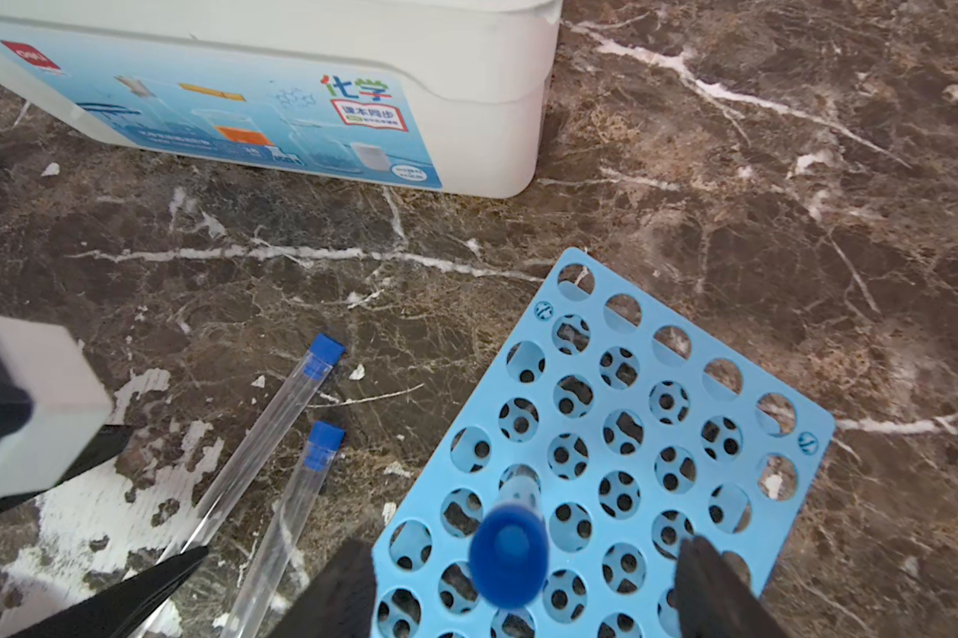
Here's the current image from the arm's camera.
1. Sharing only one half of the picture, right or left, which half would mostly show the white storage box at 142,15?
left
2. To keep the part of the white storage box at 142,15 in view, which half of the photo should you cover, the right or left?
right
